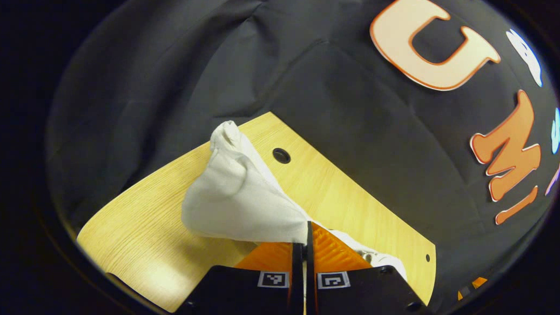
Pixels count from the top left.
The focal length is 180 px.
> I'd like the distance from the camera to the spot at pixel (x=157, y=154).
about 18.2 inches
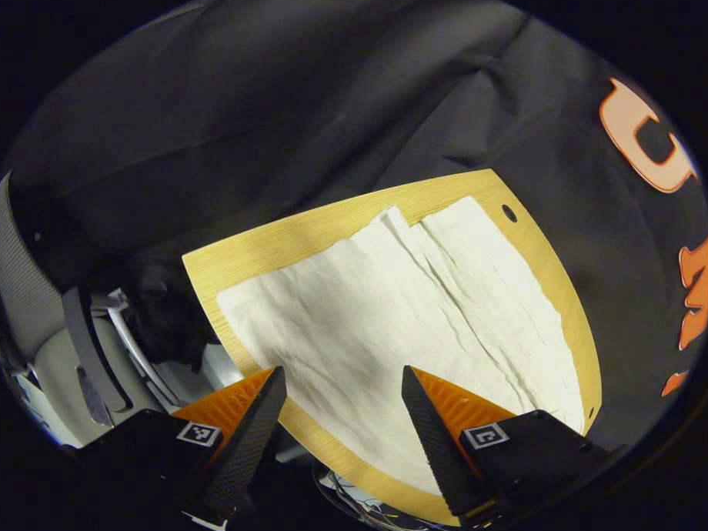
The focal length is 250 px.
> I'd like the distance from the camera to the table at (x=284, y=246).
about 9.8 inches
